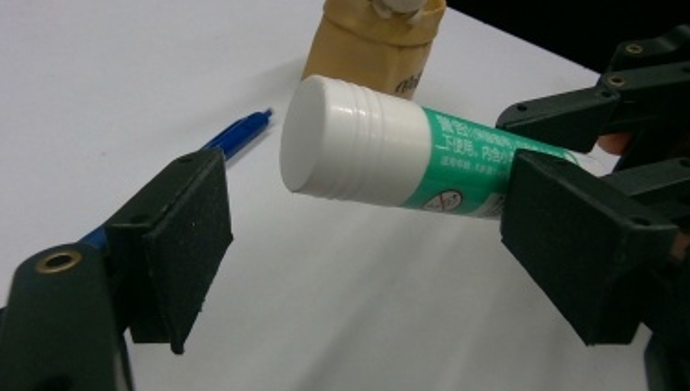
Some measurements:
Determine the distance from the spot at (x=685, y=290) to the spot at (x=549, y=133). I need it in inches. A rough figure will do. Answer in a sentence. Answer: Taking depth into account, the spot at (x=685, y=290) and the spot at (x=549, y=133) are 3 inches apart.
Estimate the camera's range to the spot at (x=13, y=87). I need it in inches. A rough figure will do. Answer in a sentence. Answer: In camera coordinates, the spot at (x=13, y=87) has a depth of 9 inches.
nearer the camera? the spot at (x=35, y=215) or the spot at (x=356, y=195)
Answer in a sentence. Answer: Between the spot at (x=35, y=215) and the spot at (x=356, y=195), the one more in the foreground is the spot at (x=356, y=195).
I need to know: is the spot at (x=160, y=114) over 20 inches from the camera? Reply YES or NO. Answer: NO
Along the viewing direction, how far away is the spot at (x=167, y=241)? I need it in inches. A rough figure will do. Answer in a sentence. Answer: The spot at (x=167, y=241) sits 3 inches from the camera.
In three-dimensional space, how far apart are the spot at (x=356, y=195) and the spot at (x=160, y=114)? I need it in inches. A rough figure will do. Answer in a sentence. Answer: Measured in 3D, the distance from the spot at (x=356, y=195) to the spot at (x=160, y=114) is 7 inches.
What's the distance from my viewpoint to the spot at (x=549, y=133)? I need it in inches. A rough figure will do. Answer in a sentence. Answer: The z-distance from the camera to the spot at (x=549, y=133) is 5 inches.
